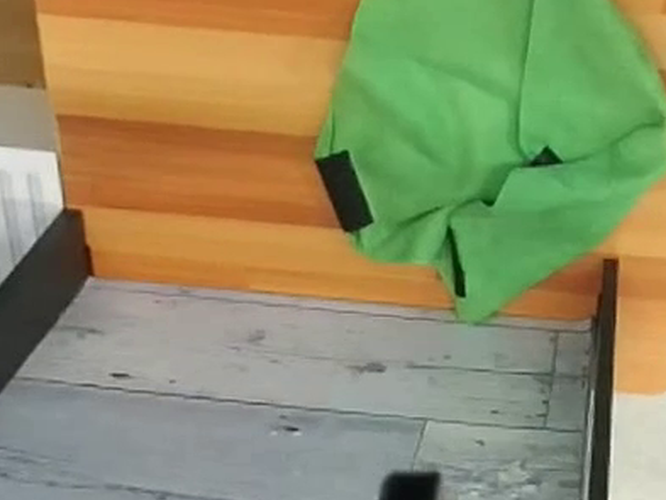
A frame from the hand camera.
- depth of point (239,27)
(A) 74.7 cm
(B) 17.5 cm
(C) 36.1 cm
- (A)
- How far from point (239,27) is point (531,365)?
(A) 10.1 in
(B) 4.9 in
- (A)
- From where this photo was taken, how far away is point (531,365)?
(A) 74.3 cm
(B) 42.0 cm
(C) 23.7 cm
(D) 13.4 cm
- (A)
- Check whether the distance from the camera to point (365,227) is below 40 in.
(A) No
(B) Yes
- (B)
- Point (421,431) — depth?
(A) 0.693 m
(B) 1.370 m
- (A)
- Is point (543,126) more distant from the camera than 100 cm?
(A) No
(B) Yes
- (A)
